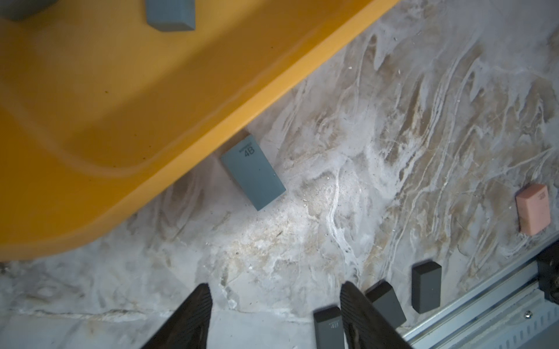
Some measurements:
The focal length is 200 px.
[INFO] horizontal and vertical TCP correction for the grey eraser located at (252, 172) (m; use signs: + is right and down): -0.016, -0.033
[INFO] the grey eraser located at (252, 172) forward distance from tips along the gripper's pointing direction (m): 0.059
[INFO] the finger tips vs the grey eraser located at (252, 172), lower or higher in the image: lower
